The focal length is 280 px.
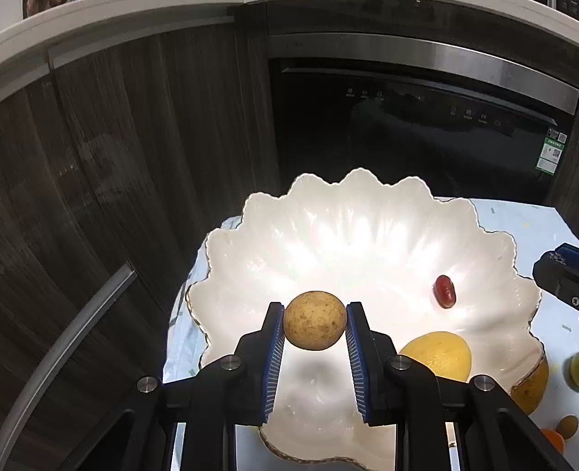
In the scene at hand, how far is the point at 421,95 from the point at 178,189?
0.447m

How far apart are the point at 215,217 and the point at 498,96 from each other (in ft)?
1.908

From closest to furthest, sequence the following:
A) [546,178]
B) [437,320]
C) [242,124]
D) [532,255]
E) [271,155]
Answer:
[437,320] → [532,255] → [546,178] → [242,124] → [271,155]

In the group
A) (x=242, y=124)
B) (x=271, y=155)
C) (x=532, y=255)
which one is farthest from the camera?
(x=271, y=155)

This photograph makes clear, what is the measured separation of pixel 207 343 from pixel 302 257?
0.138 metres

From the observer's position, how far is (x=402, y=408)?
5.8 cm

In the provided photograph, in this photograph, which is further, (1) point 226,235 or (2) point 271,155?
(2) point 271,155

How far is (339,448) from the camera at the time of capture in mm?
125

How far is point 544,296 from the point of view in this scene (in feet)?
0.716

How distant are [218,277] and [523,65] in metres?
0.514

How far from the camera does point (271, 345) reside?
0.088 metres

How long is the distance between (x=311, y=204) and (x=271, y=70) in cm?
36.8

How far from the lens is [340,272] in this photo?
0.280 m

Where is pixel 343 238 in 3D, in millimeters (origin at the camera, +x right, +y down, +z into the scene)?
(58, 3, 295)

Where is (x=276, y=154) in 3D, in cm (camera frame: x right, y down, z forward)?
(-3.2, -18.7, 63.0)

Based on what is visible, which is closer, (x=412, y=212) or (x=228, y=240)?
(x=228, y=240)

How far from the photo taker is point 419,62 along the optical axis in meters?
0.356

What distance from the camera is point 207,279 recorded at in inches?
8.29

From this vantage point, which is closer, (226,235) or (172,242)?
(226,235)

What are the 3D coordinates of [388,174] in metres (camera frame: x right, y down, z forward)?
(0.196, -0.123, 0.528)

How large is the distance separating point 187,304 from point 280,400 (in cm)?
9.2

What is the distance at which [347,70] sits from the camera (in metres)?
0.429

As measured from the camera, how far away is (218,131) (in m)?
0.500
